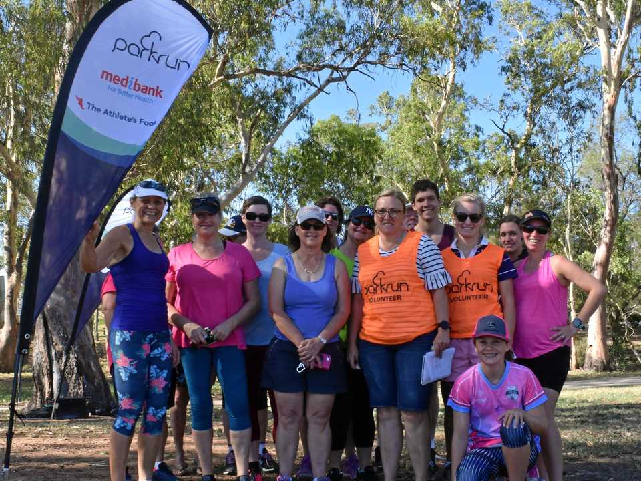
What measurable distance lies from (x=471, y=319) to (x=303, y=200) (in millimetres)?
20496

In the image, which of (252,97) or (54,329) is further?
(252,97)

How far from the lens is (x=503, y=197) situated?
26906mm

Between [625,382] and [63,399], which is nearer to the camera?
[63,399]

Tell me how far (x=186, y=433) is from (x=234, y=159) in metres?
16.0

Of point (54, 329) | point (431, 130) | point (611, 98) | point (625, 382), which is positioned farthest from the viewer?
point (431, 130)

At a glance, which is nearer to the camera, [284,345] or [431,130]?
[284,345]

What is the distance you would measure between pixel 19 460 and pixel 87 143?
9.14 ft

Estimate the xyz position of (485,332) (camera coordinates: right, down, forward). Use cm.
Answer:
(82, 45, 396)

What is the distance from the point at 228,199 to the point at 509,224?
562 inches

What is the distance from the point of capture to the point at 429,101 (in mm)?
29297

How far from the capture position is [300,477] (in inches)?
202

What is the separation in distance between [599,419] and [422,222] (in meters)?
4.01

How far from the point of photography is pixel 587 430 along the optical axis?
7.06m

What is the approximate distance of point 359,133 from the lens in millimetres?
26391

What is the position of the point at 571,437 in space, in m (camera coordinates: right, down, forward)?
(2.07, 1.62, 6.59)

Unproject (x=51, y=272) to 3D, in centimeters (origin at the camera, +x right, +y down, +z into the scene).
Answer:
(-140, 17, 416)

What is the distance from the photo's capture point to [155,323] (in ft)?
14.3

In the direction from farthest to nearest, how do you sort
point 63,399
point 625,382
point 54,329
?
point 625,382 > point 54,329 > point 63,399

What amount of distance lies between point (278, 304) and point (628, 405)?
674 cm

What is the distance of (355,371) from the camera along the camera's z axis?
504cm

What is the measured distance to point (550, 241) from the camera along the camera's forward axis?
29.3 m

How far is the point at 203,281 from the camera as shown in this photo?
189 inches
